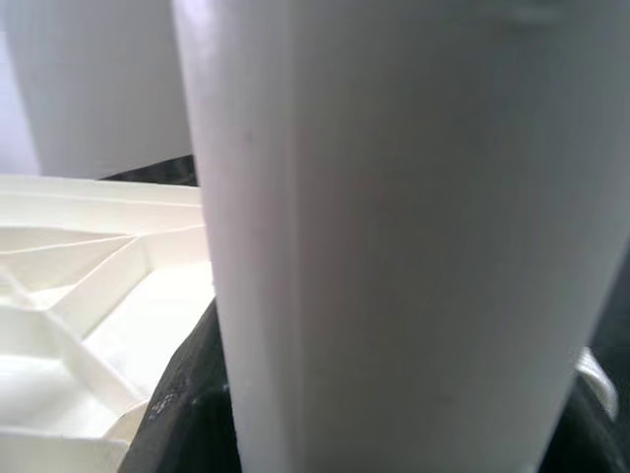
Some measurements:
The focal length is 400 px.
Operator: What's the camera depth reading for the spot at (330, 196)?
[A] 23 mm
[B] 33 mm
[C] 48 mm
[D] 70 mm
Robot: C
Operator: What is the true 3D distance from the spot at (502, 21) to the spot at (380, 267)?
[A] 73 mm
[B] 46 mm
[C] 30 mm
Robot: C
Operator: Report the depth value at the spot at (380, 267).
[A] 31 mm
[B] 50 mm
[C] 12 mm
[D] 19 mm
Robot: B
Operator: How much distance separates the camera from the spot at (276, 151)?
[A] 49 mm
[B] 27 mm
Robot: A
